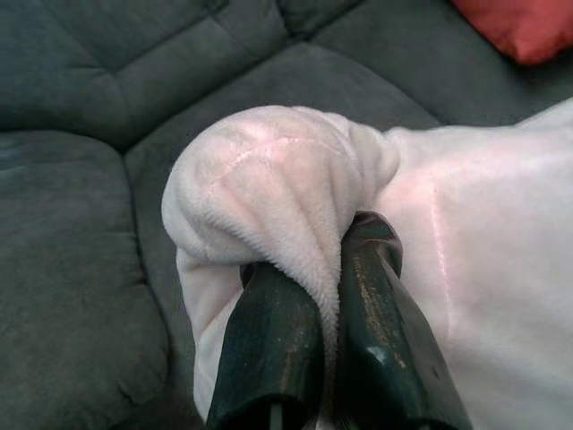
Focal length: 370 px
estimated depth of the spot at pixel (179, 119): 71.5 cm
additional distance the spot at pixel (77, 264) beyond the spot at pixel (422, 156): 31.6 cm
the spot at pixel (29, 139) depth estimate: 64.1 cm
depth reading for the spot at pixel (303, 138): 7.5 cm
